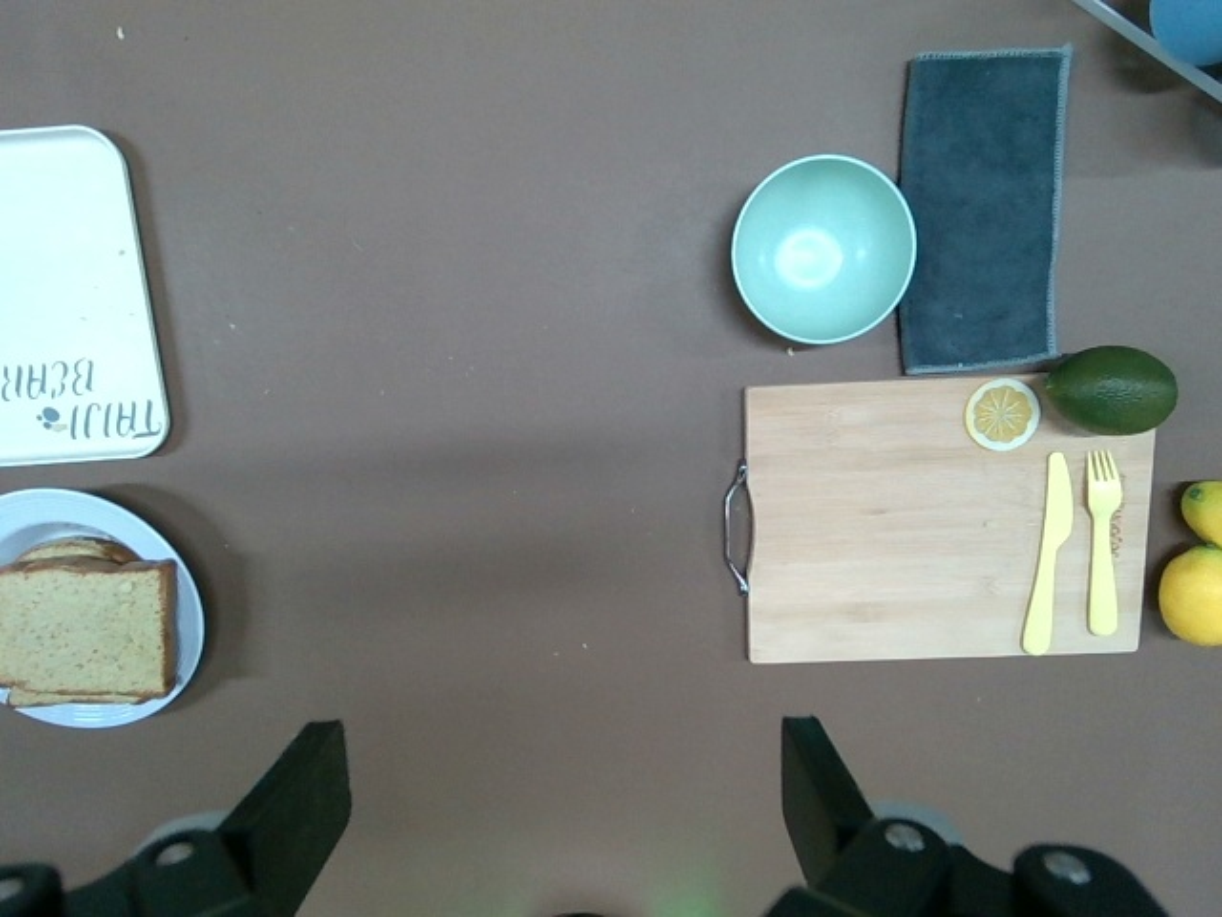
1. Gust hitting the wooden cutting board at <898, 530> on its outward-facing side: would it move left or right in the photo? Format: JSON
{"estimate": "left"}
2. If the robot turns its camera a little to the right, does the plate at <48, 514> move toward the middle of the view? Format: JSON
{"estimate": "no"}
